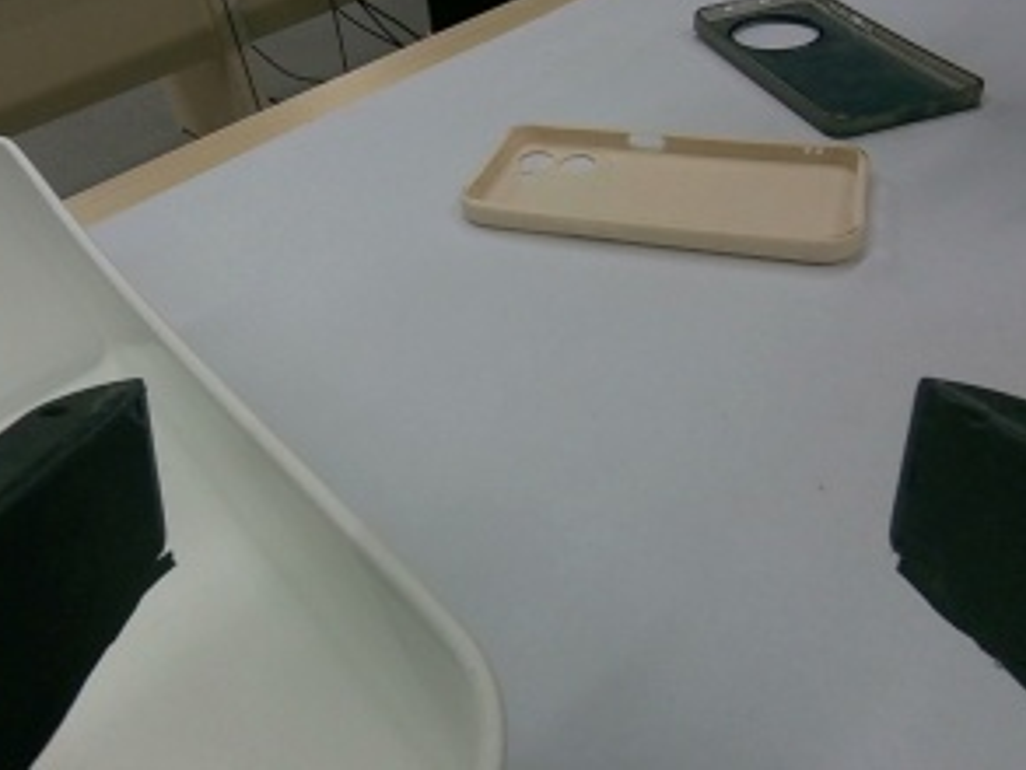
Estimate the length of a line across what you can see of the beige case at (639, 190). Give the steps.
Actual span ≈ 17.2 cm
Endpoints: (475, 180), (866, 205)
Span in pixels = √((866 − 475)² + (205 − 180)²) = 392 px
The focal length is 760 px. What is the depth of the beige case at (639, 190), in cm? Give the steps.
Depth = focal length × actual span / span in pixels = 760 × 17.2 / 392 = 33.3 cm
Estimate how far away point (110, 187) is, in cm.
48.3
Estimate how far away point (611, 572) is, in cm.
20.8
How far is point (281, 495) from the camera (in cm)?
14.8
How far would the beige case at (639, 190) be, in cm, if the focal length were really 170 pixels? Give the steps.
Depth = focal length × actual span / span in pixels = 170 × 17.2 / 392 = 7.5 cm
